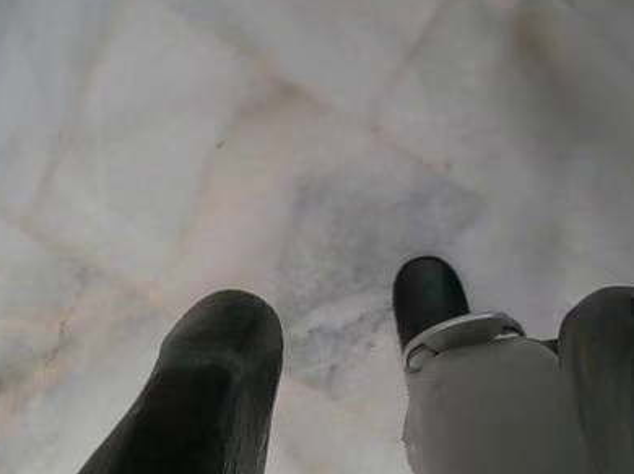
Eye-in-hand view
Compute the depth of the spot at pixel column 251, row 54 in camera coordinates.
I'd estimate 0.630 m.

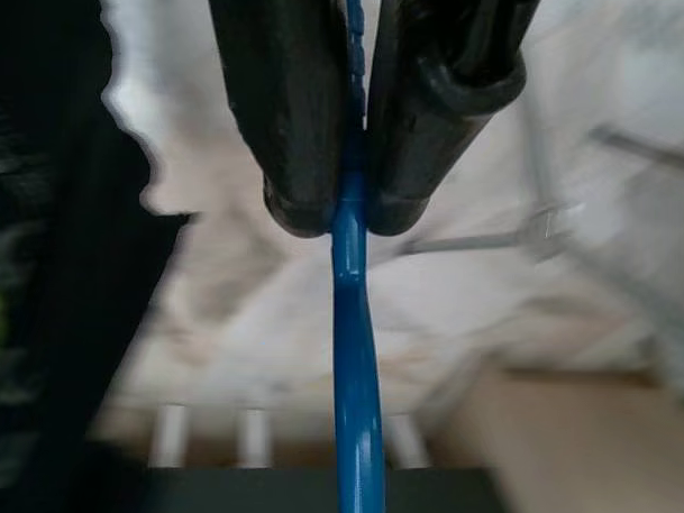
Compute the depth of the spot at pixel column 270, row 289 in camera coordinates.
I'd estimate 0.905 m.

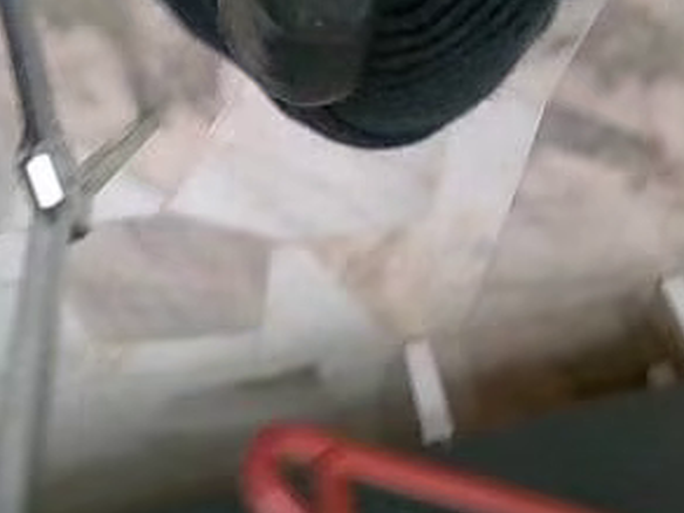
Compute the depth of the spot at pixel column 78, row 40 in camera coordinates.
I'd estimate 0.937 m.

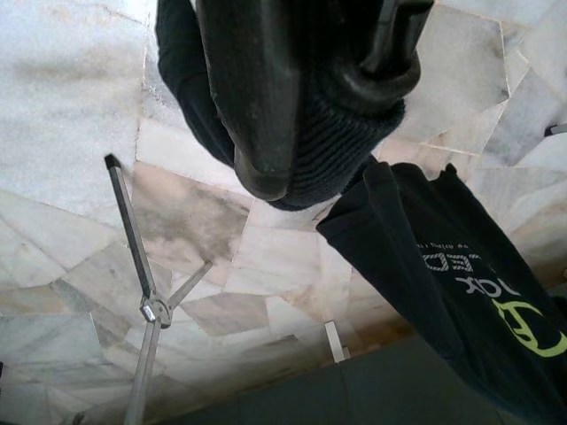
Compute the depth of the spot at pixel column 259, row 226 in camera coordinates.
I'd estimate 1.048 m.

